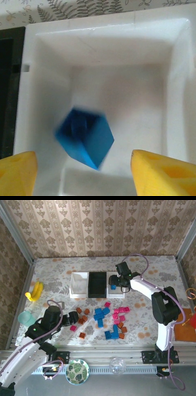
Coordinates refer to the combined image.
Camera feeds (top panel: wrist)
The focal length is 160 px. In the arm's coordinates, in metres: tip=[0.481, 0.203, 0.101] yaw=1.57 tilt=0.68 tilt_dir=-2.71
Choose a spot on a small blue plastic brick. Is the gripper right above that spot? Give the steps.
Small blue plastic brick: at (85, 139)
Going straight down, the gripper lands at: (96, 150)
Gap right in the image ≈ -0.007 m
Gap up in the image ≈ 0.009 m
Image right, in the arm's axes = (cos(yaw), sin(yaw)) = (cos(1.57), sin(1.57)) = (0.001, 1.000)
Image up, in the arm's axes = (-sin(yaw), cos(yaw)) = (-1.000, 0.001)
Move = gap right × image right + gap up × image up = -0.007 × (0.001, 1.000) + 0.009 × (-1.000, 0.001) = (-0.009, -0.007) m
Target = tip + move = (0.481, 0.203) + (-0.009, -0.007) = (0.472, 0.196) m
Distance to move = √((-0.009)² + (-0.007)²) = 0.011 m
Lined up (within 0.02 m)? 0.011 < 0.02, so yes
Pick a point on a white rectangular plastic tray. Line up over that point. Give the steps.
White rectangular plastic tray: at (179, 81)
Going straight down, the gripper lands at: (96, 150)
Gap right in the image ≈ 0.060 m
Gap up in the image ≈ 0.047 m
Image right, in the arm's axes = (cos(yaw), sin(yaw)) = (cos(1.57), sin(1.57)) = (0.001, 1.000)
Image up, in the arm's axes = (-sin(yaw), cos(yaw)) = (-1.000, 0.001)
Move = gap right × image right + gap up × image up = 0.060 × (0.001, 1.000) + 0.047 × (-1.000, 0.001) = (-0.047, 0.060) m
Target = tip + move = (0.481, 0.203) + (-0.047, 0.060) = (0.434, 0.263) m
Distance to move = √((-0.047)² + 0.060²) = 0.076 m
Lined up before the move (within 0.02 m)? 0.076 ≥ 0.02, so no
